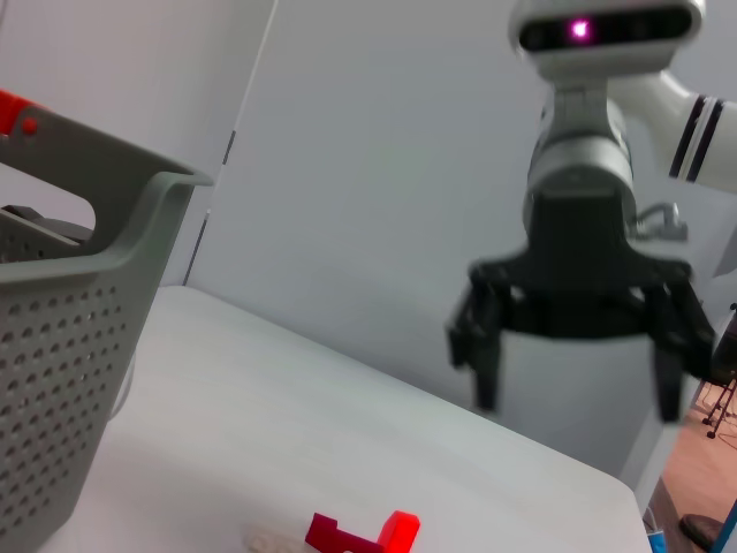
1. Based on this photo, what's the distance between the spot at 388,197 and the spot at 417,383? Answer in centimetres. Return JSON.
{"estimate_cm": 23.3}
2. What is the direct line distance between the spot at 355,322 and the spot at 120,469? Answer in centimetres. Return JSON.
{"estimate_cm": 46.8}
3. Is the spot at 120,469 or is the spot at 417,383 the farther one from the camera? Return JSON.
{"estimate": "spot at 417,383"}
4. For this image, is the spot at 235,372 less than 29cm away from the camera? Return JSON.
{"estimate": false}
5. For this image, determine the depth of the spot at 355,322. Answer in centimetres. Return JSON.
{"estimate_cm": 87.8}
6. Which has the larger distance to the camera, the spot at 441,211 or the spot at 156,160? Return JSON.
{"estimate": "spot at 441,211"}
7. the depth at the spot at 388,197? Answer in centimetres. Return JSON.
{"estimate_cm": 85.0}
